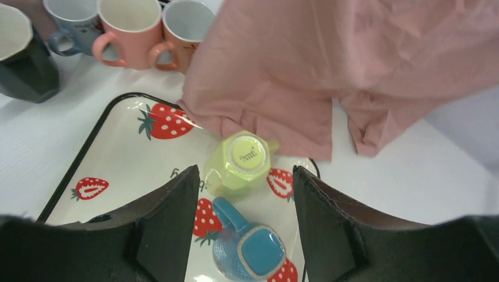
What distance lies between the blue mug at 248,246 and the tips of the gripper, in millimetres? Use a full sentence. The blue mug at 248,246 lies roughly 153 mm from the fingertips.
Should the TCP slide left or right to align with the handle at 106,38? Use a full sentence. For alignment with the handle at 106,38, the direction of travel is left.
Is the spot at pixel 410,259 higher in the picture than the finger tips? No.
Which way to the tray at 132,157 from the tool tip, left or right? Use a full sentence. For alignment with the tray at 132,157, the direction of travel is left.
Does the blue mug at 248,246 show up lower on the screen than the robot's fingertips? Yes.
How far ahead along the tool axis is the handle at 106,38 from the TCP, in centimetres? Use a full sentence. The forward offset of the handle at 106,38 from the gripper's fingertips along the approach axis is 23.6 cm.
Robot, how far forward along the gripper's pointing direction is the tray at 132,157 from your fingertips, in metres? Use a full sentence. In the gripper's forward direction, the gap from the tips to the tray at 132,157 measures 0.136 m.
